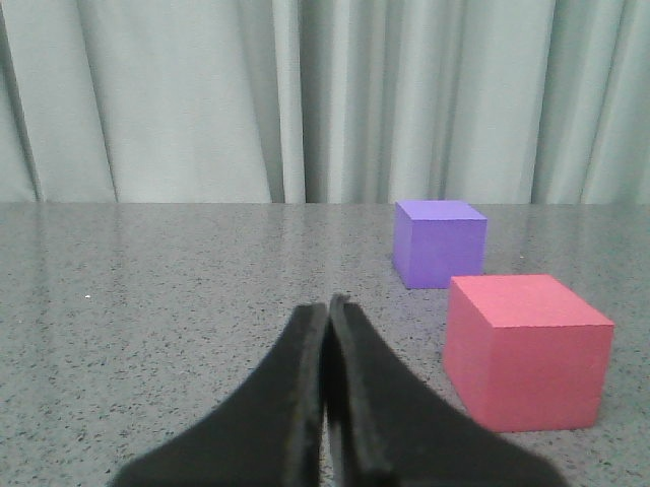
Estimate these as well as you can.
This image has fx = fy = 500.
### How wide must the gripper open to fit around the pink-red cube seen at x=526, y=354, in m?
approximately 0.09 metres

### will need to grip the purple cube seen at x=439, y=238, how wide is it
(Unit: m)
approximately 0.08 metres

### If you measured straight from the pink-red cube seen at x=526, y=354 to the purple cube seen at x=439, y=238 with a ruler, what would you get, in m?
approximately 0.17 metres

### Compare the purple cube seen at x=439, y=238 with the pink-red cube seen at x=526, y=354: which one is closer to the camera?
the pink-red cube

